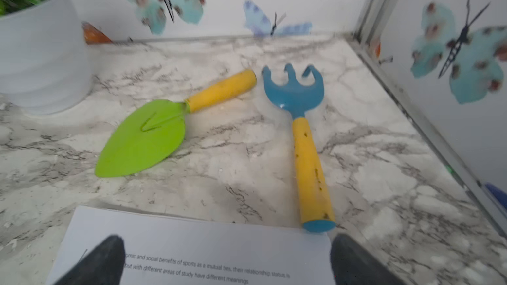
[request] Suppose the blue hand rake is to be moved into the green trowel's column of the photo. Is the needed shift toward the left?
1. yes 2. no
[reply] 1
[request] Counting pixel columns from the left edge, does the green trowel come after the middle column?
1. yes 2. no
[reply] 2
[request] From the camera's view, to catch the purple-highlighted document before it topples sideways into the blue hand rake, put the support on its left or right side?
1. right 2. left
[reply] 1
